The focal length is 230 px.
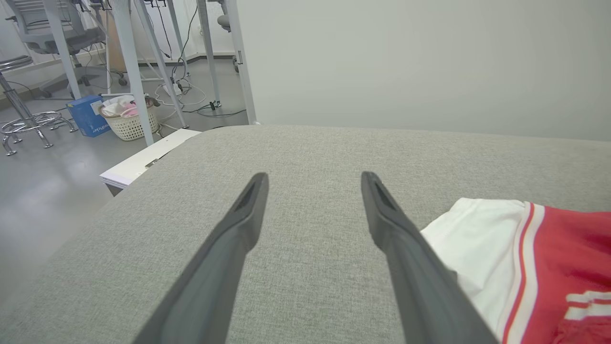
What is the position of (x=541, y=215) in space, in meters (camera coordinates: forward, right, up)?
(0.209, 0.223, -0.049)

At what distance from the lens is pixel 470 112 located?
59.5cm

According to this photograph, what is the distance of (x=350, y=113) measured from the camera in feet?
2.22

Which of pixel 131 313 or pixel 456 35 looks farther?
pixel 456 35

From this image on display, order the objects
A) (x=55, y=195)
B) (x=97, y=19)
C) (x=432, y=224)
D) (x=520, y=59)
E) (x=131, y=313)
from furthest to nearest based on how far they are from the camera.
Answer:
(x=97, y=19), (x=55, y=195), (x=520, y=59), (x=432, y=224), (x=131, y=313)

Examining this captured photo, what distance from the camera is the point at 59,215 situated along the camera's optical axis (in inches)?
33.12

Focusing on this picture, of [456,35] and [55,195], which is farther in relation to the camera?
[55,195]

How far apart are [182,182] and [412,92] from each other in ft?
1.87

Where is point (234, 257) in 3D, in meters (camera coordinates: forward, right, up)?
(0.070, -0.021, -0.028)

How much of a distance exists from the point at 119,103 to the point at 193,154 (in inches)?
46.32

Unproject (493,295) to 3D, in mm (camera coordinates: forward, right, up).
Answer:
(177, 150, -104)

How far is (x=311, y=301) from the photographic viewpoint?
0.607 feet

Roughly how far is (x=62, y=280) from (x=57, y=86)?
2930 millimetres

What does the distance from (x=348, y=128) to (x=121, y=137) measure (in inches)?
53.16

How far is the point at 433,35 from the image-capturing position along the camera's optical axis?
51.8 cm

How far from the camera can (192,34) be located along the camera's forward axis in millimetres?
2691

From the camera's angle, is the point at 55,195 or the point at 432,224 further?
the point at 55,195

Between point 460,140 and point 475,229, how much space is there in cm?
22.3

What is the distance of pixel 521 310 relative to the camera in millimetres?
167

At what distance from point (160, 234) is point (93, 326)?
0.09 meters

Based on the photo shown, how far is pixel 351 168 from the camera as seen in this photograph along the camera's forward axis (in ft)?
1.04

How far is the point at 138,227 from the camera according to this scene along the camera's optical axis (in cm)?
26.3

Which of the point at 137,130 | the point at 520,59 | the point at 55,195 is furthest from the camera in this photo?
the point at 137,130
